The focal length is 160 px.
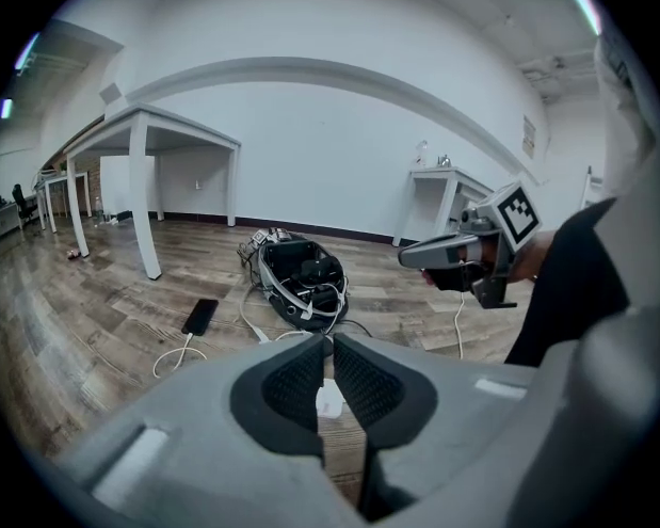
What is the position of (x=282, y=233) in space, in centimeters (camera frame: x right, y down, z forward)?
(-31.4, -20.2, 101.8)

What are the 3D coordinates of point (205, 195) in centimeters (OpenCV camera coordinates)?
(-119.9, -64.5, 124.5)

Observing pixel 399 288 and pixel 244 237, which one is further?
pixel 244 237

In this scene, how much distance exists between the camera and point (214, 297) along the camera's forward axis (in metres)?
0.573

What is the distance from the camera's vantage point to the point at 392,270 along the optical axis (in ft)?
3.514

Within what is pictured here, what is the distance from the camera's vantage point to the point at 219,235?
1144 mm

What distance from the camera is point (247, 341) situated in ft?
1.454

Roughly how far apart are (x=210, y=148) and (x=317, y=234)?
1290mm

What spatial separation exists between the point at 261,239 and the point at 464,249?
2.670ft

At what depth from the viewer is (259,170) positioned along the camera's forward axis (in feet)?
3.973

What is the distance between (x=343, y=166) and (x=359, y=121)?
43.7 cm

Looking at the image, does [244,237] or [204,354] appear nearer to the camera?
[204,354]

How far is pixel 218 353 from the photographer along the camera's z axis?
380 millimetres

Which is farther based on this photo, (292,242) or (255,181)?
(255,181)

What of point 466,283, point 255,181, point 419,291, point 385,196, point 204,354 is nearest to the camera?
point 466,283

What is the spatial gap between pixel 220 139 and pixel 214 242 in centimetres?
74.4

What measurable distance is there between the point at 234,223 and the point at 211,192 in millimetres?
377

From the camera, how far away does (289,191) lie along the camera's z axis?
1.323 m

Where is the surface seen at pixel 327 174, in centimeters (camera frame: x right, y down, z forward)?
(-1.9, -77.6, 127.9)

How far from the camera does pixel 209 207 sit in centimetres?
130.3

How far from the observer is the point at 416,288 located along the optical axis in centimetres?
89.7

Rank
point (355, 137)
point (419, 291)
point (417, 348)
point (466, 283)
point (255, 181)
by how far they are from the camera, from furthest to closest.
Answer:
point (255, 181) > point (355, 137) > point (419, 291) > point (417, 348) > point (466, 283)

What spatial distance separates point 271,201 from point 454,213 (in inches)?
75.94
